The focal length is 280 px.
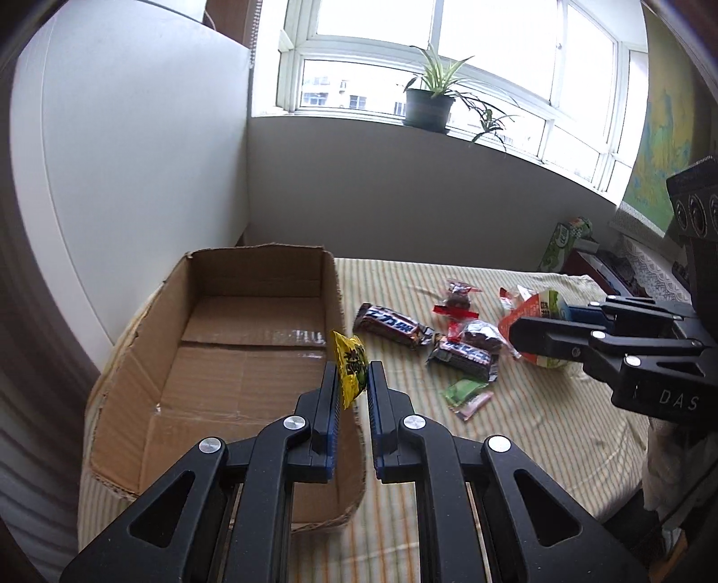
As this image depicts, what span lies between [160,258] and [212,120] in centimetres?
29.7

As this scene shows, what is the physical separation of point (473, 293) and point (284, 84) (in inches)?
53.17

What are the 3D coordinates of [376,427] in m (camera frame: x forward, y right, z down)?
(0.079, 0.007, 0.041)

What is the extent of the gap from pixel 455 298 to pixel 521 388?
133mm

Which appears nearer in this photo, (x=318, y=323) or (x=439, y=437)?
(x=439, y=437)

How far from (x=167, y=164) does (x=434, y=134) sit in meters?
0.67

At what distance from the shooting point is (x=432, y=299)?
35.2 centimetres

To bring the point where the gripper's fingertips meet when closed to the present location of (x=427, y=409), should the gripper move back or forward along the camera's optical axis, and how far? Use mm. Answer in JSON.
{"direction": "forward", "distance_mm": 94}

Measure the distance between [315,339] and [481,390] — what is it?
0.578ft

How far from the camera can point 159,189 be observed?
286 mm

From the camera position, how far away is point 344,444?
0.16 m

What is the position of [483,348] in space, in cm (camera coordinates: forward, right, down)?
(27.4, 14.1, 5.5)

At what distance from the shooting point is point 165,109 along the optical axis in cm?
24.1

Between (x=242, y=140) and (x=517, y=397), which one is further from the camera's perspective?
(x=242, y=140)

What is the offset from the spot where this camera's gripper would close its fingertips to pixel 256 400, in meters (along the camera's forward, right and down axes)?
(0.080, -0.082, 0.051)

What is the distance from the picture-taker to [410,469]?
2.63 inches

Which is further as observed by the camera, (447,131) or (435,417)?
(447,131)

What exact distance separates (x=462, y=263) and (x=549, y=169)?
494mm

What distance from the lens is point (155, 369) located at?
0.19m

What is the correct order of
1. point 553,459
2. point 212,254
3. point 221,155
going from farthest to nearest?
point 221,155 → point 212,254 → point 553,459

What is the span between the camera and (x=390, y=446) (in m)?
0.07

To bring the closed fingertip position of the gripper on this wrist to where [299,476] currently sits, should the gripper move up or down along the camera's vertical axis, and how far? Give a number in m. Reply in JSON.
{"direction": "down", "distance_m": 0.017}

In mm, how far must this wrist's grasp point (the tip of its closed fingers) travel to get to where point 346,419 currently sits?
56

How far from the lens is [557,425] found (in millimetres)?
207

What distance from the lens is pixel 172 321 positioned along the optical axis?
0.762ft

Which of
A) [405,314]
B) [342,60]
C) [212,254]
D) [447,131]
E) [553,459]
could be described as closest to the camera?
[553,459]

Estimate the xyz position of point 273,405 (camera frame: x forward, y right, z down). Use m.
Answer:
(0.210, -0.066, 0.089)
